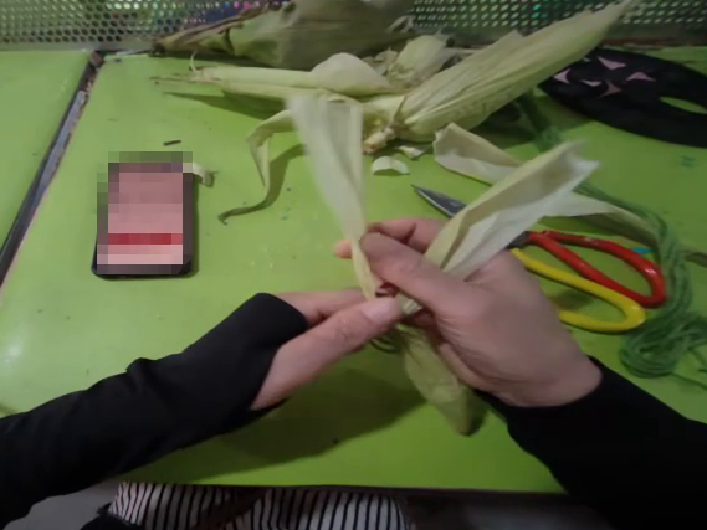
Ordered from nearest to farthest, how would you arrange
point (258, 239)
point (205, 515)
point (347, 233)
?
point (347, 233) < point (258, 239) < point (205, 515)

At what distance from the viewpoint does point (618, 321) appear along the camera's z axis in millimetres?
344

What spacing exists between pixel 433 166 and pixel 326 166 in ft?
0.905

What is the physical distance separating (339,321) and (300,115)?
0.109 metres

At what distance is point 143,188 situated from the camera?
316 mm

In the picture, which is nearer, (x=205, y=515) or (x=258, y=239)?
(x=258, y=239)

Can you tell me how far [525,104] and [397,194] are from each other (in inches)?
7.17

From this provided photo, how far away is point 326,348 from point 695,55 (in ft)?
2.240

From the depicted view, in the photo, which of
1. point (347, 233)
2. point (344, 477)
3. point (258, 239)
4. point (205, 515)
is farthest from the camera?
point (205, 515)

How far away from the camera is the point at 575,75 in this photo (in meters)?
0.543

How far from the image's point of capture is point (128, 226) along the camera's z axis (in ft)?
0.996

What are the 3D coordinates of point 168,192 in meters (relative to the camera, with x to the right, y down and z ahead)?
(-0.159, -0.086, 0.321)

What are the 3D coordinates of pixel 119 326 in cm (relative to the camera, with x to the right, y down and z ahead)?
(-16.6, 5.8, 24.7)

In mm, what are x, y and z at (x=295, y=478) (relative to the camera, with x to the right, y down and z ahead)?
(-32, 163, 217)

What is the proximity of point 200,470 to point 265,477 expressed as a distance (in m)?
0.038

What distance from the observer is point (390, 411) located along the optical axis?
26.5cm

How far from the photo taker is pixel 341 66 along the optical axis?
36.4cm

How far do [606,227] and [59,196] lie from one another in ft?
1.554

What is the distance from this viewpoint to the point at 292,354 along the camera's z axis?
160 mm

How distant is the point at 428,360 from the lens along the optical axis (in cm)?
21.0

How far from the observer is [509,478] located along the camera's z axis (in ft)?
0.823

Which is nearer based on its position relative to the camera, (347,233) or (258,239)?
(347,233)
